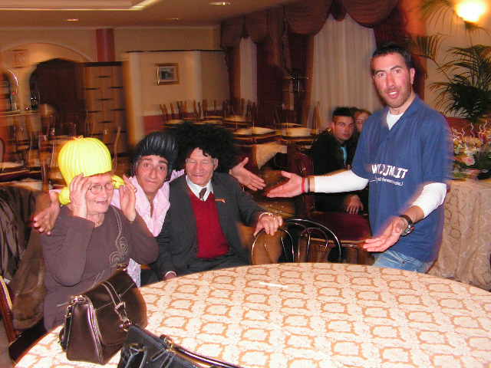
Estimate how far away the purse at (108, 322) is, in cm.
151.4
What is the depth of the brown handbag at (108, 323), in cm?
151.4
